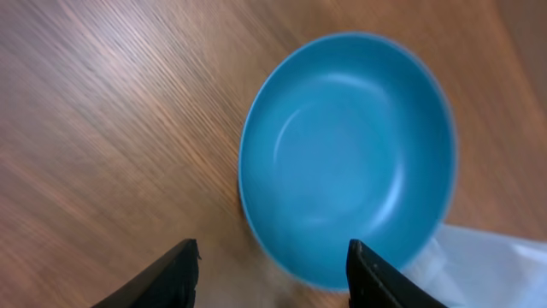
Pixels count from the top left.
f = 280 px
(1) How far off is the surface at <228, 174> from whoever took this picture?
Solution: ~0.231 m
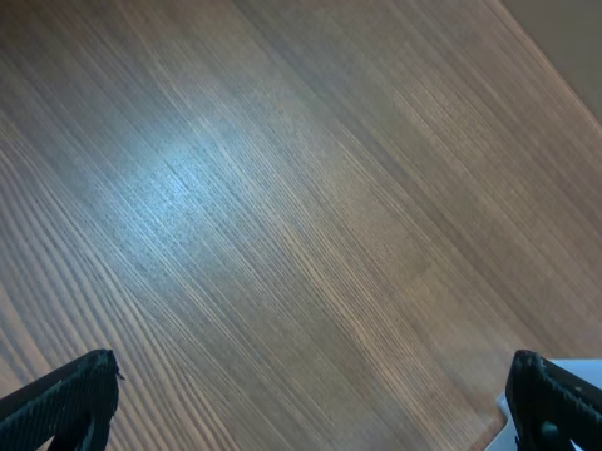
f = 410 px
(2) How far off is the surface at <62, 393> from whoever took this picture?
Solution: ~0.077 m
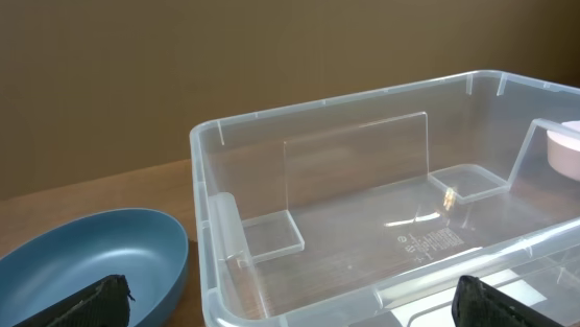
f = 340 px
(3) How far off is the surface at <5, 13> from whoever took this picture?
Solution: ~0.455 m
